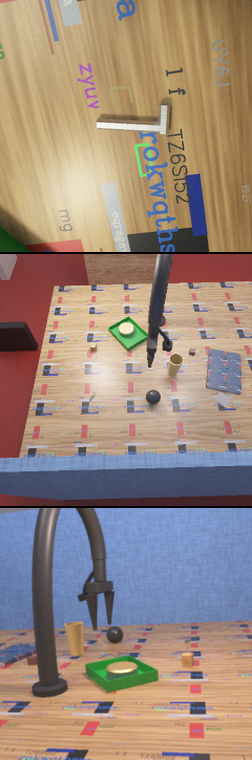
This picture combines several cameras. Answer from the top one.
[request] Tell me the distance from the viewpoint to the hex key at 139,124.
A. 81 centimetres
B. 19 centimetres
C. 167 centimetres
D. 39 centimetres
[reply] B
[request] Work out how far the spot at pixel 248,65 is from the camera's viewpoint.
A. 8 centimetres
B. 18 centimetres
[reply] B
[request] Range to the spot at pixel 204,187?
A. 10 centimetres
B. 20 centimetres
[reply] B
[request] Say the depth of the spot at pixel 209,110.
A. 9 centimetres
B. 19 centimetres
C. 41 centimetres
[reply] B
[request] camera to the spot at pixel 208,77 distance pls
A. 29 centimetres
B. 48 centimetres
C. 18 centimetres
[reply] C
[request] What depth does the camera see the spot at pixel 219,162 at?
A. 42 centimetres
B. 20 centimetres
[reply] B
